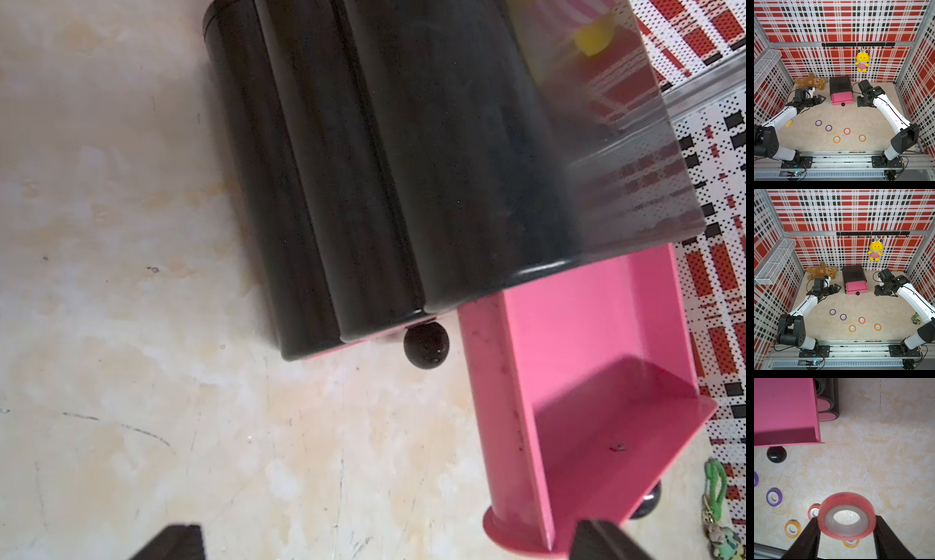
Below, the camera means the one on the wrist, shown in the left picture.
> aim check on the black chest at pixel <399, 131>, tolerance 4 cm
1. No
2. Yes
1
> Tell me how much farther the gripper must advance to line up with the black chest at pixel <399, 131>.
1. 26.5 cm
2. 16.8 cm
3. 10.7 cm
3
